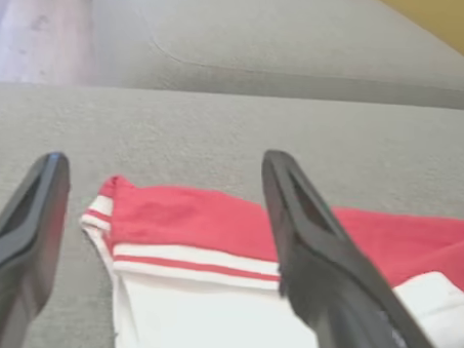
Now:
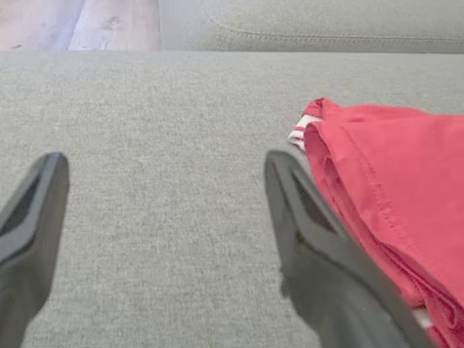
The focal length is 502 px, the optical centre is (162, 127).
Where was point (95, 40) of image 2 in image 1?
[22, 40]
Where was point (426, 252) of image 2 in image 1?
out of view
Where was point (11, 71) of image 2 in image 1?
out of view
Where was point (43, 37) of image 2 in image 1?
out of view
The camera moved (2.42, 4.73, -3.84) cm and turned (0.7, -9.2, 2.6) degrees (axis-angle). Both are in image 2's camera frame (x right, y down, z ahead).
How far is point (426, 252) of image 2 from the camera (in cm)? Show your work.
Match in image 1: out of view, so can't triangulate
Depth ≈ 19.8 cm
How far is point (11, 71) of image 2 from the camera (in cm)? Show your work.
Match in image 1: out of view, so can't triangulate
Depth ≈ 40.4 cm
